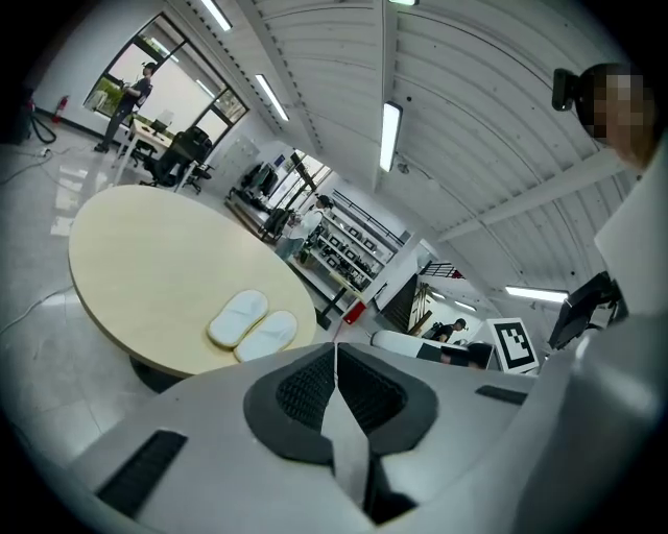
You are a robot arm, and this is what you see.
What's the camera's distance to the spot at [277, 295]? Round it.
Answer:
63 centimetres
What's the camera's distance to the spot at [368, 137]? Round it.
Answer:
232 centimetres
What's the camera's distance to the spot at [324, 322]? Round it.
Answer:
247 centimetres
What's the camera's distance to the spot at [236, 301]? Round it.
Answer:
40 centimetres
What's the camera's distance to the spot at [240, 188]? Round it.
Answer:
465 centimetres
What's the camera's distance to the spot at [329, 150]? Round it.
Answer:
373 centimetres
